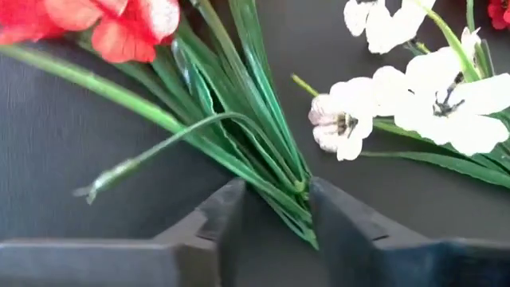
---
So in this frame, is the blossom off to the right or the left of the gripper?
right
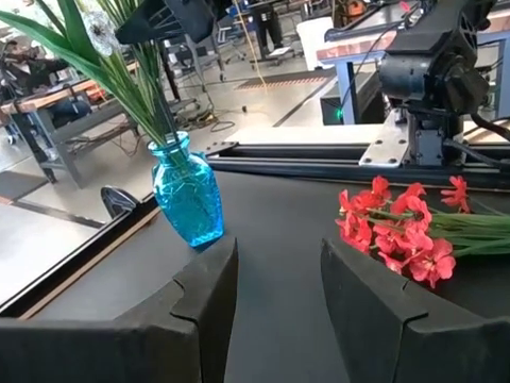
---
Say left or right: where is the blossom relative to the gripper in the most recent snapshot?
left
